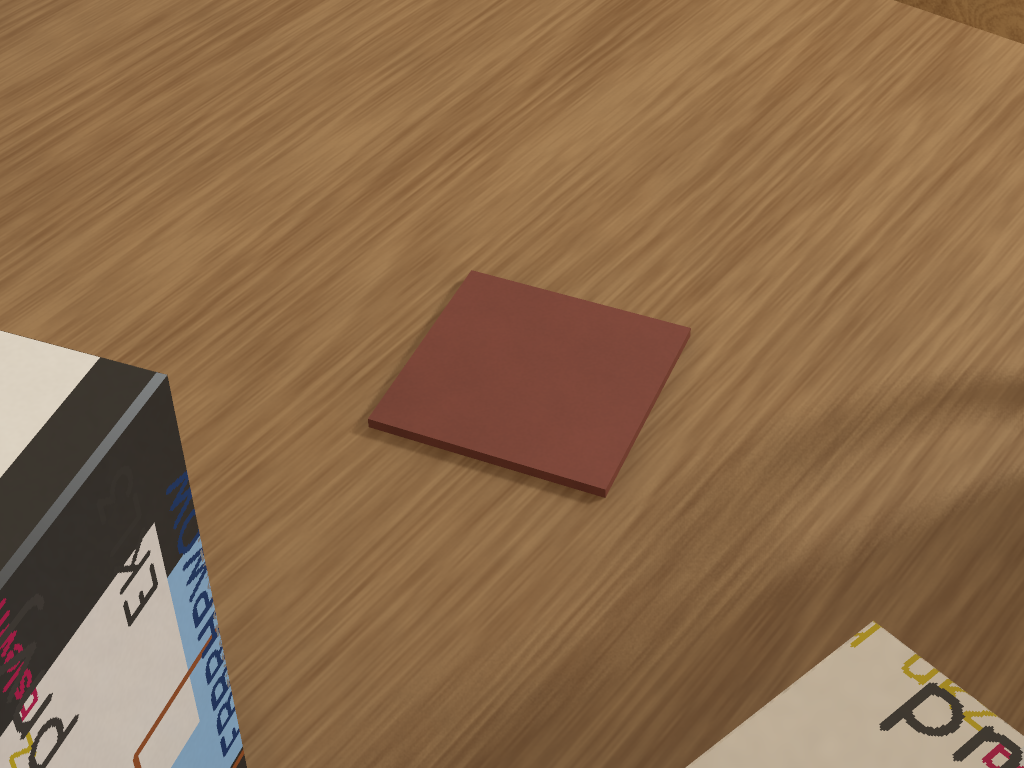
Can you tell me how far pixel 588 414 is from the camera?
0.375m

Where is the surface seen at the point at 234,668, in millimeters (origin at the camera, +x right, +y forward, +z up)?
(-54, 328, -55)

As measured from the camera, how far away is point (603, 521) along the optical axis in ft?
1.166

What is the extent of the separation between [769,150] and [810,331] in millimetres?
74

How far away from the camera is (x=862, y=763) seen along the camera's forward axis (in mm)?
278

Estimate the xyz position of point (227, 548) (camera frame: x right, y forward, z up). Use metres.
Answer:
(-0.059, 0.351, -0.034)

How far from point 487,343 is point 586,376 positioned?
0.025 metres

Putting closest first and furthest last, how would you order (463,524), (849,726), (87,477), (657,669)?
1. (87,477)
2. (849,726)
3. (657,669)
4. (463,524)

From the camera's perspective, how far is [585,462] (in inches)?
14.34

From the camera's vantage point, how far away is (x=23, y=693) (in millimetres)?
176

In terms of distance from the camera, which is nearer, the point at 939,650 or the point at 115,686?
the point at 115,686

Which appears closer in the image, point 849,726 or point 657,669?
point 849,726

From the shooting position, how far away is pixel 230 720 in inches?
9.12

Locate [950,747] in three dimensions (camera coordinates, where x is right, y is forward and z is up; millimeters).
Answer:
(73, 280, -60)

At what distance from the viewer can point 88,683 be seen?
189 mm

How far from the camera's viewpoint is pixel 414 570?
1.135ft

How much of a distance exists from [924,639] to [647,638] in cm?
5.4

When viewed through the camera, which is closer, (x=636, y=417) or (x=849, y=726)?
(x=849, y=726)

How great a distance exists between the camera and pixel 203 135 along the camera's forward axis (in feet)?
1.510

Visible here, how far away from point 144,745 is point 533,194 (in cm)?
25.5

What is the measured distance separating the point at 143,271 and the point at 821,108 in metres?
0.190

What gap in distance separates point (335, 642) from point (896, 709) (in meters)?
0.110

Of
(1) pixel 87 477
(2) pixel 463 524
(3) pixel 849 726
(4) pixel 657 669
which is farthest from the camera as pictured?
(2) pixel 463 524
